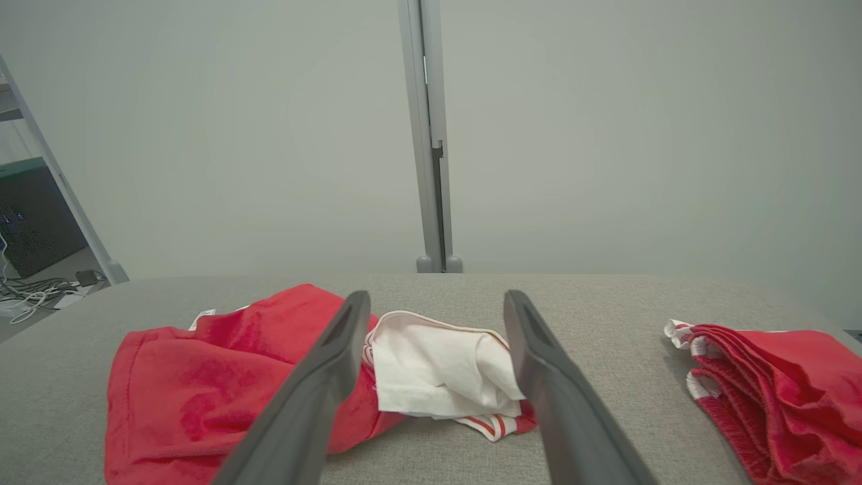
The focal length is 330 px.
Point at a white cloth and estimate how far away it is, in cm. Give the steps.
Location: (441, 362)
Edges: (432, 417), (456, 327)
Size in the image = sqrt((456 - 432)**2 + (417 - 327)**2) = 93 px
Actual size ~ 6.3 cm
Depth = focal length * actual size / size in the image = 330 * 6.3 / 93 = 22.4 cm
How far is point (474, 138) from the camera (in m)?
0.664
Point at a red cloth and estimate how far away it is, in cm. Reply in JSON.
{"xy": [196, 381], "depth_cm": 28.7}
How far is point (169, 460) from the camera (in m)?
0.215
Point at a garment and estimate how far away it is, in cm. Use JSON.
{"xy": [773, 384], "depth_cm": 18.4}
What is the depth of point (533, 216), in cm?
72.1
